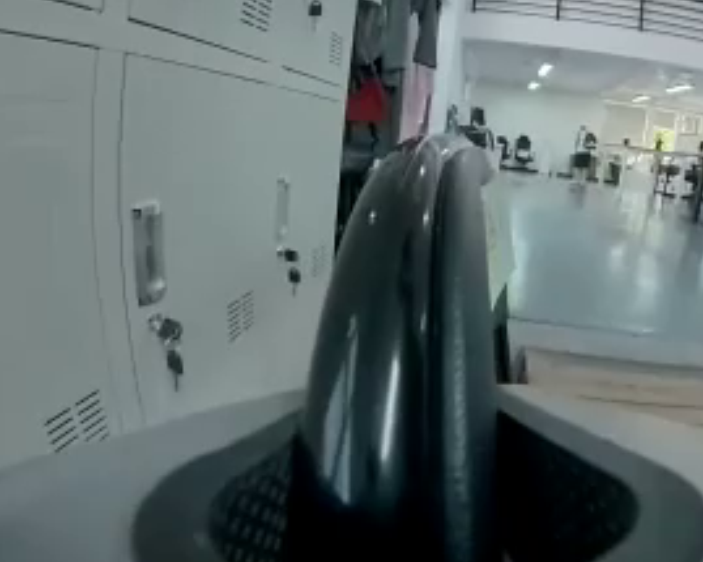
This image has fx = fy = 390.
### depth of the point at 557,3
Reply in plain English.
I'd say 4.91 meters.

### Would the point at 586,56 be more than 3 meters from the camera in this shot? Yes or no?
Yes

### What's the length of the vector from the point at 79,364 to the point at 557,3? Reply in plain English.
approx 7.42 meters

### Check if the point at 534,341 is closer to camera than the point at 539,45. Yes or no?
Yes

### Who is nearer to the camera, the point at 471,40 or the point at 79,364? Reply in plain English.
the point at 79,364

### Checking: how far is the point at 701,30 from my camera right now? Reply in plain English.
Looks like 4.08 meters.

